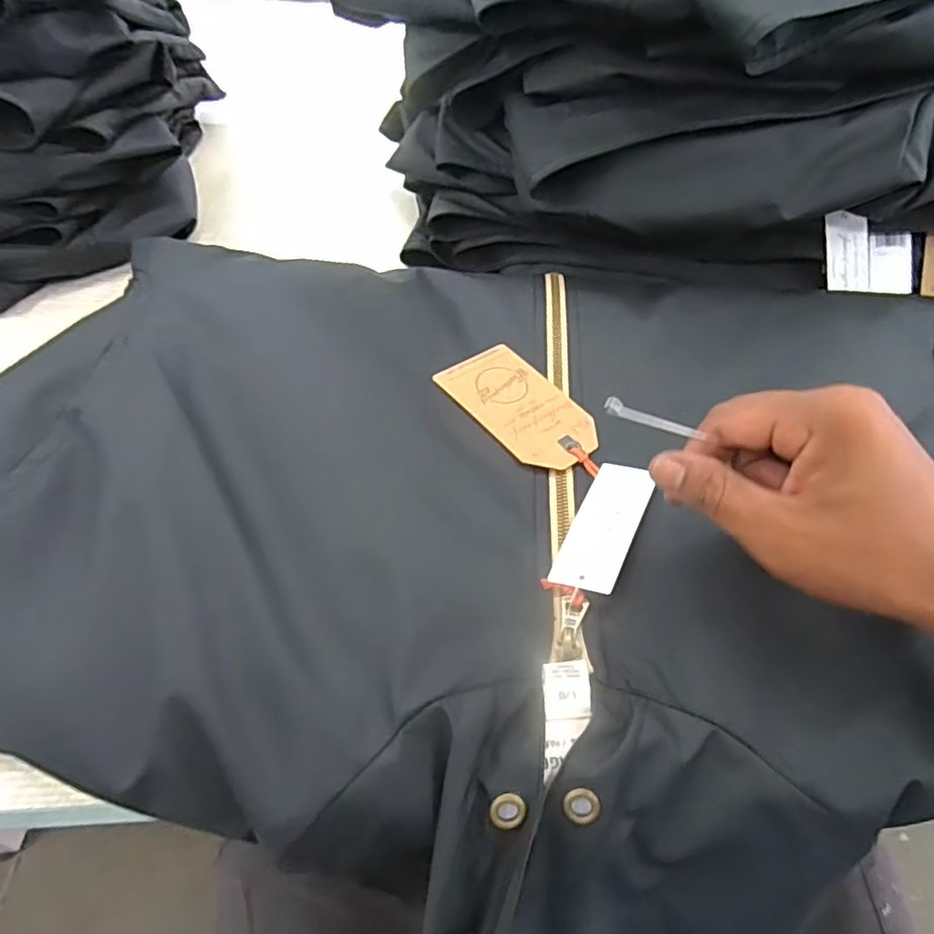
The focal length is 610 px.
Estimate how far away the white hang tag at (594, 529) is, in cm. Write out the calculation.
Edges: (629, 466), (578, 589)
Actual span ~ 6.8 cm
Span in pixels = sqrt((629 - 578)**2 + (589 - 466)**2) = 133 px
Depth = focal length * actual span / span in pixels = 610 * 6.8 / 133 = 31.2 cm
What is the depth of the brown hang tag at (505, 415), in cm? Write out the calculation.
Edges: (468, 358), (581, 461)
Actual span ~ 9.2 cm
Span in pixels = sqrt((581 - 468)**2 + (461 - 358)**2) = 153 px
Depth = focal length * actual span / span in pixels = 610 * 9.2 / 153 = 36.7 cm
